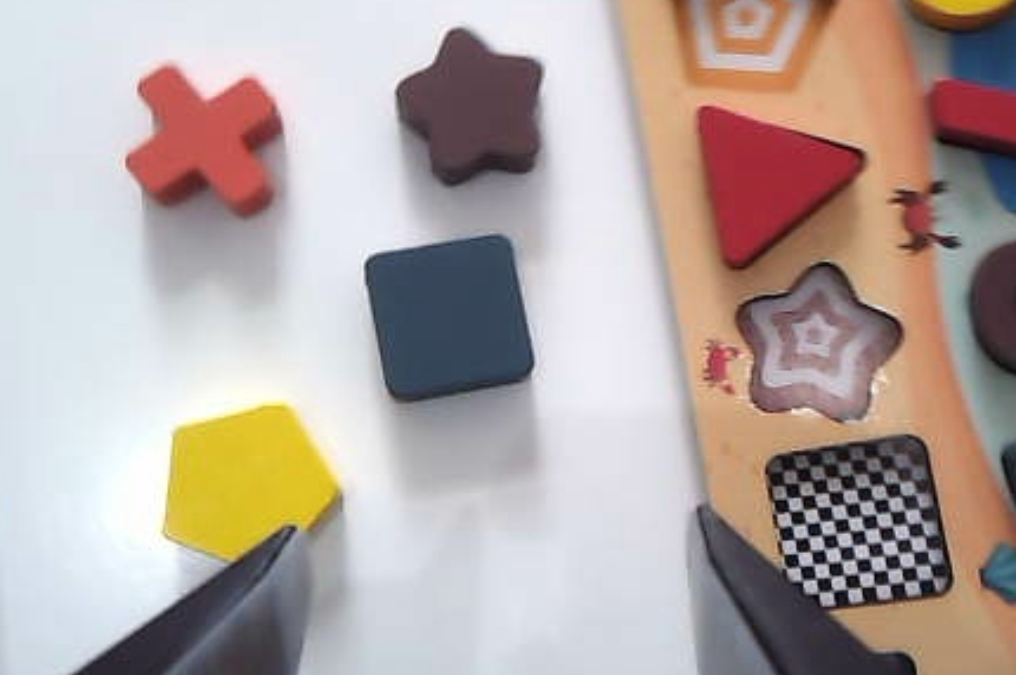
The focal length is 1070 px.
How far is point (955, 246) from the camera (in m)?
0.239
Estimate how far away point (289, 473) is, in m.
0.187
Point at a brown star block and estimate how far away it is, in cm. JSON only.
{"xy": [469, 102], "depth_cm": 24.9}
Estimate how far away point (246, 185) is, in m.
0.239
